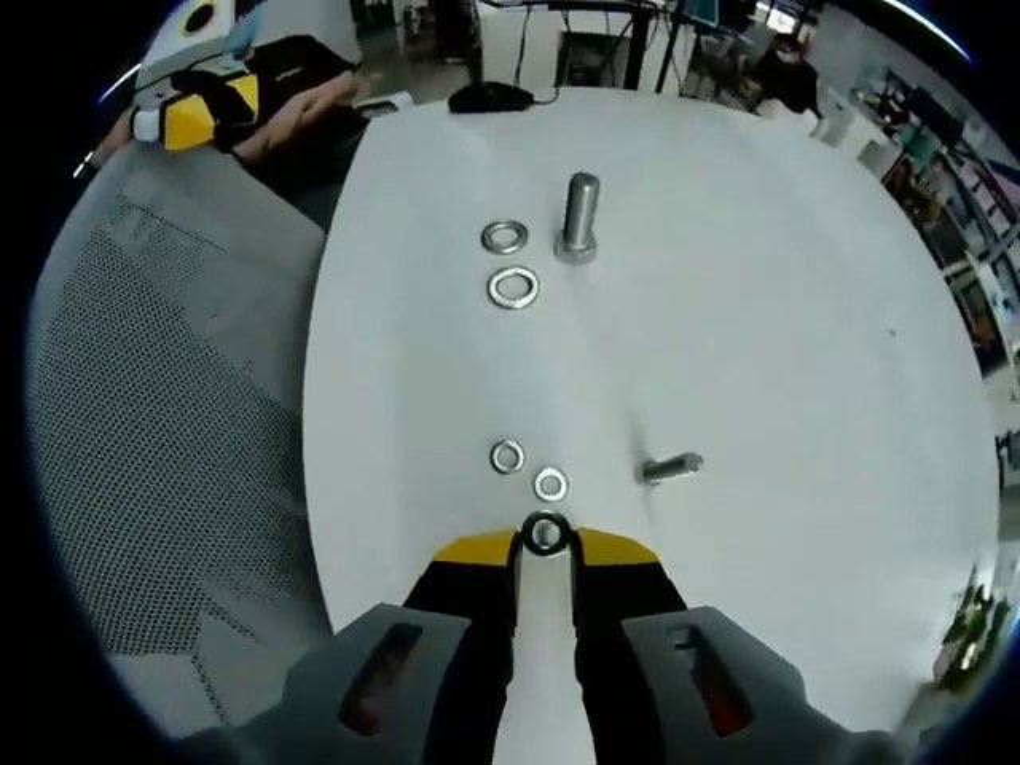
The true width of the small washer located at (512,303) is 3.4 cm.
